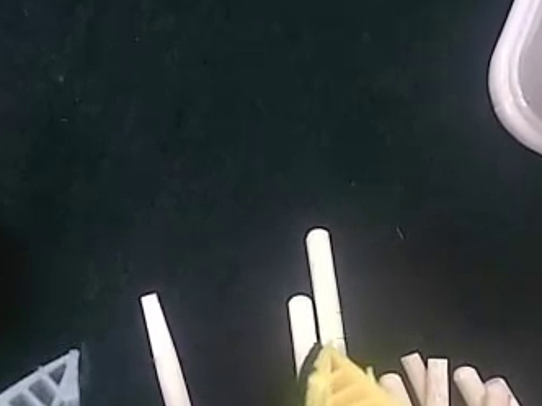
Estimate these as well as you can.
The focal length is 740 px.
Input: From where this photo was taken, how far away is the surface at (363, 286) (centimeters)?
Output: 18.9
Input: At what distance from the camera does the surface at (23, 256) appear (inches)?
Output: 6.7
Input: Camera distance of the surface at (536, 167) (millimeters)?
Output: 207
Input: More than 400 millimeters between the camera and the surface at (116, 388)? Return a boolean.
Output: False
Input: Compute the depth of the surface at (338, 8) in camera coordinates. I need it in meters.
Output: 0.206
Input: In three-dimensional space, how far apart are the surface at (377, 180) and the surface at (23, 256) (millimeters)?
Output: 91
